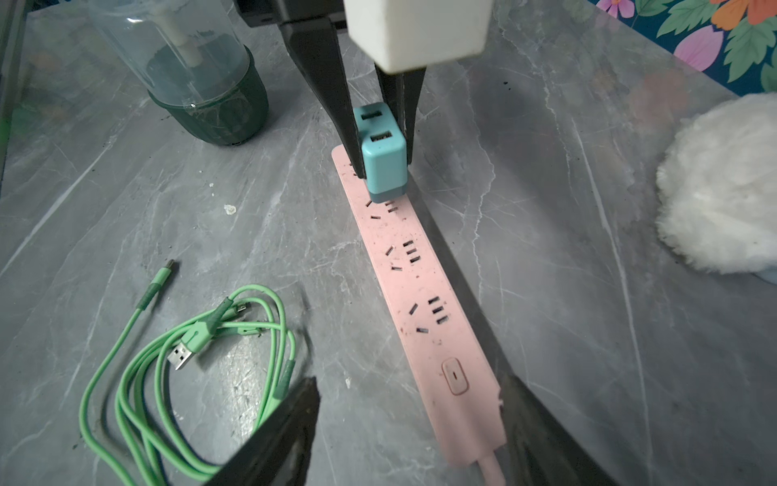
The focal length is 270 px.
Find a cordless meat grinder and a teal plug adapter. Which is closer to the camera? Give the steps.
Cordless meat grinder: pixel (198, 75), depth ≈ 21.6 cm
Teal plug adapter: pixel (382, 163), depth ≈ 15.6 cm
Compare the depths: 15.6 < 21.6
Answer: teal plug adapter
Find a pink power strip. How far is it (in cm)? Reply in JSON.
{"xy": [424, 295], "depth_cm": 17.6}
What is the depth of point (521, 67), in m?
0.328
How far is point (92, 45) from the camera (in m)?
0.369
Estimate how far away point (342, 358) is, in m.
0.192
